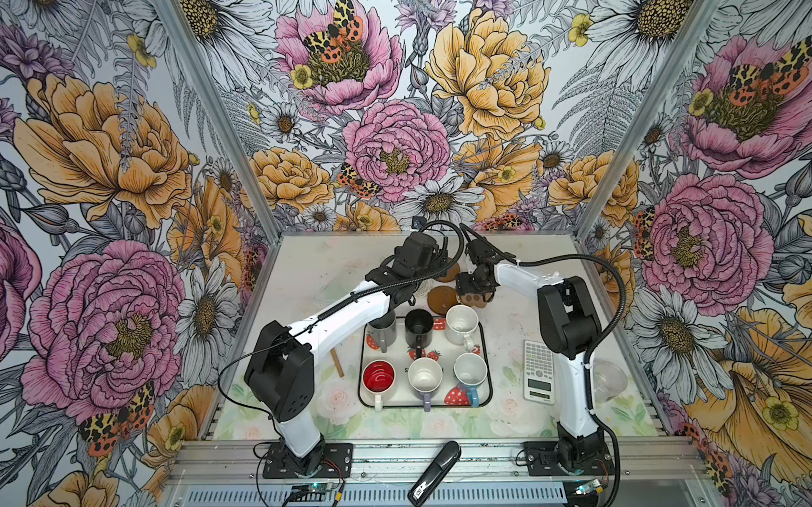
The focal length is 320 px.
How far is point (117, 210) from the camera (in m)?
0.613
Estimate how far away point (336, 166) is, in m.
1.068
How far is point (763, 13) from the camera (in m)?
0.627
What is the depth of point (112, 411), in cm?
60.1
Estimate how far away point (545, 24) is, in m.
0.782
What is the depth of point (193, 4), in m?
0.743
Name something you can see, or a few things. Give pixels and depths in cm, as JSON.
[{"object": "white mug blue handle", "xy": [469, 368], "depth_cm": 86.6}, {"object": "white strawberry tray", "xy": [441, 372], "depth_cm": 80.3}, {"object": "white mug purple handle", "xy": [424, 374], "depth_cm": 87.8}, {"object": "red inside white mug", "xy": [378, 376], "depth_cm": 86.0}, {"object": "black stapler", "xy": [451, 453], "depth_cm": 70.9}]
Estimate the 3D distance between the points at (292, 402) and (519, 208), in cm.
102.7
